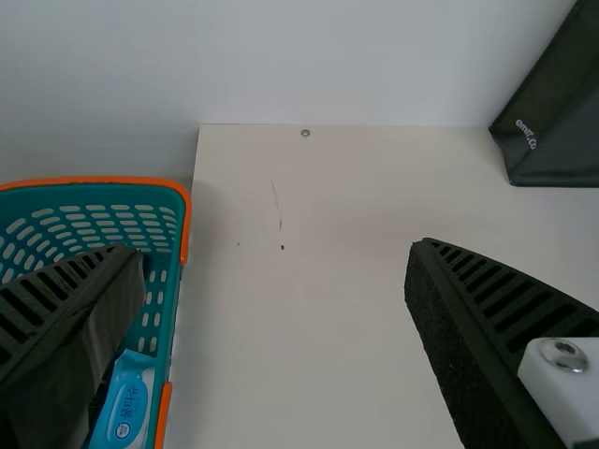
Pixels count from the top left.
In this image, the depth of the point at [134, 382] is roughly 18.5 in.
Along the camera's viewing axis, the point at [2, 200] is 17.6 in out.
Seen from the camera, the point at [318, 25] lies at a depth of 18.2 in.
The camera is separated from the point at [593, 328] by 2.8 in.
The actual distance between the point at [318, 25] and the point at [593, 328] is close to 18.7 in.
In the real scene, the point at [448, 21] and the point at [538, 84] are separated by 6.7 in, point to point.
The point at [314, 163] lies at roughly 22.1 in from the camera.
